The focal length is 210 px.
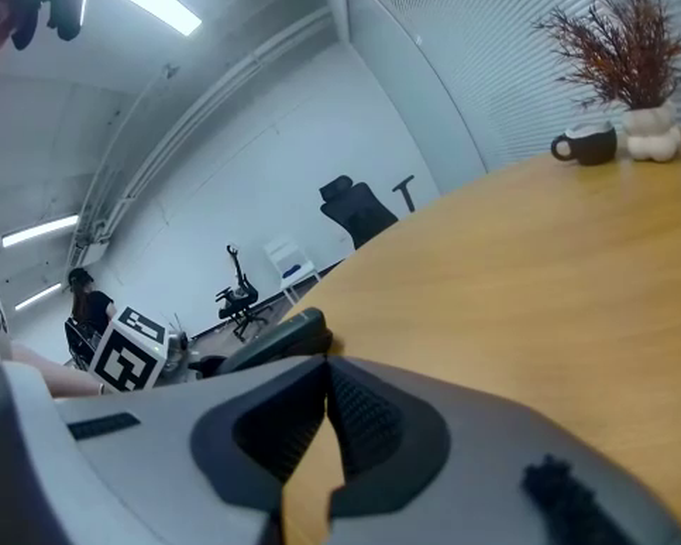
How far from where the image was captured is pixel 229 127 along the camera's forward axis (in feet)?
7.788

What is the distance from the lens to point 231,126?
2.364 metres

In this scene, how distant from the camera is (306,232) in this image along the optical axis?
2833 mm

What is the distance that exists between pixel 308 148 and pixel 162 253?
3155 millimetres

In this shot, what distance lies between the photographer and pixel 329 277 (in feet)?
1.758

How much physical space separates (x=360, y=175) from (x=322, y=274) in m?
1.446

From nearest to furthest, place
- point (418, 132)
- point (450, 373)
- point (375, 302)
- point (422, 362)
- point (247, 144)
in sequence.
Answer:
point (450, 373) < point (422, 362) < point (375, 302) < point (418, 132) < point (247, 144)

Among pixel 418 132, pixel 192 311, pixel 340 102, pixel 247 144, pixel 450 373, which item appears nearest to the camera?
pixel 450 373

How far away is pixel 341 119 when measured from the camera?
2.206 m

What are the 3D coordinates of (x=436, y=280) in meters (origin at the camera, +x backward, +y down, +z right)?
(-0.285, 0.012, 0.134)

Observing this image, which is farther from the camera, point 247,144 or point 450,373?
point 247,144

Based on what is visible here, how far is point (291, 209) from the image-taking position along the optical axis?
2.734 metres

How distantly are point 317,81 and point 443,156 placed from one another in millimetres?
1876

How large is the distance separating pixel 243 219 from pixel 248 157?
2.929 feet

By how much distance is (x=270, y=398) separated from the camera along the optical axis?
0.078 metres

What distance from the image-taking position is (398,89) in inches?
61.78

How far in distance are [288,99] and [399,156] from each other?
64.64 inches

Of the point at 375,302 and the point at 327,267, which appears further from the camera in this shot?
the point at 327,267

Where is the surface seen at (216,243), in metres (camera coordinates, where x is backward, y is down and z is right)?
(-2.986, -0.423, -1.939)

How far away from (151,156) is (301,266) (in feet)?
8.466

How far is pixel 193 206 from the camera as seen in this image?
280.5 centimetres

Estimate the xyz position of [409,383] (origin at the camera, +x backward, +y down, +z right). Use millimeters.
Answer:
(-85, 48, 30)

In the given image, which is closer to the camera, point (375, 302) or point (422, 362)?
point (422, 362)
